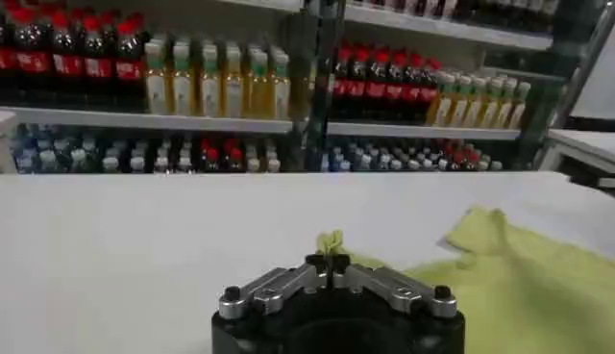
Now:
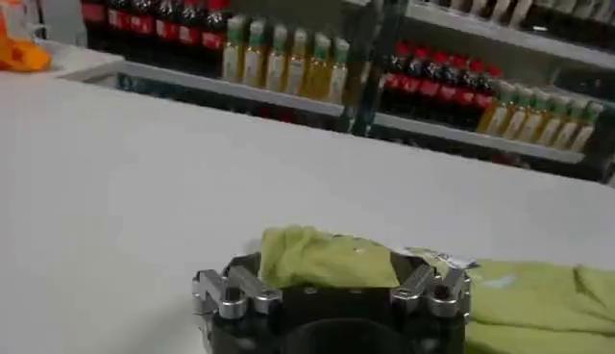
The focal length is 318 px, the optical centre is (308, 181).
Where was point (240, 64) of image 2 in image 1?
[169, 93]
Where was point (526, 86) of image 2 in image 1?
[462, 73]
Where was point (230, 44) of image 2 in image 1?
[152, 72]
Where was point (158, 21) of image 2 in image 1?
[54, 56]
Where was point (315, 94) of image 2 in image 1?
[260, 114]
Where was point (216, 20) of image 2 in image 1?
[131, 46]
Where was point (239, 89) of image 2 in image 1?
[172, 121]
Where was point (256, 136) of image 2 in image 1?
[212, 206]
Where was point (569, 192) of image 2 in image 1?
[538, 191]
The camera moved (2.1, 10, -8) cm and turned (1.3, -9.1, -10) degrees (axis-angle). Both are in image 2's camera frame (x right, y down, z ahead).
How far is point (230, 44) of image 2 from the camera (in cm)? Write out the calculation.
In image 1: (152, 72)
Lens distortion: small
Corrected for the turn = (152, 72) rotated by (-1.3, 9.1, 10) degrees = (230, 66)
Shift in y = 66 - 44 = 22 px
Pixels from centre = 66 - 181 = -115 px
Depth = (focal length × move down - pixels from centre × move ahead) / shift = (318 × 10 - (-115) × (-8)) / 22 = (3180 - 920) / 22 = 2260 / 22 = 102.7 cm
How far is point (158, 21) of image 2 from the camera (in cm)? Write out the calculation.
In image 1: (54, 56)
Lens distortion: small
Corrected for the turn = (54, 56) rotated by (-1.3, 9.1, 10) degrees = (151, 42)
Shift in y = 42 - 21 = 21 px
Pixels from centre = 42 - 181 = -139 px
Depth = (focal length × move down - pixels from centre × move ahead) / shift = (318 × 10 - (-139) × (-8)) / 21 = (3180 - 1112) / 21 = 2068 / 21 = 98.5 cm
